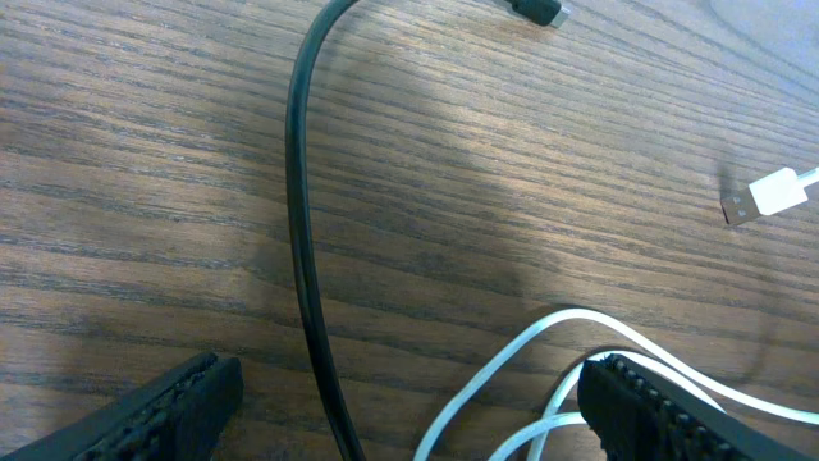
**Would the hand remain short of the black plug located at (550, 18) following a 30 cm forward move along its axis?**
No.

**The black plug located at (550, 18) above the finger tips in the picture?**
Yes.

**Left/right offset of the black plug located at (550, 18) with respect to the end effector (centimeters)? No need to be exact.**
Just about 6 cm right.

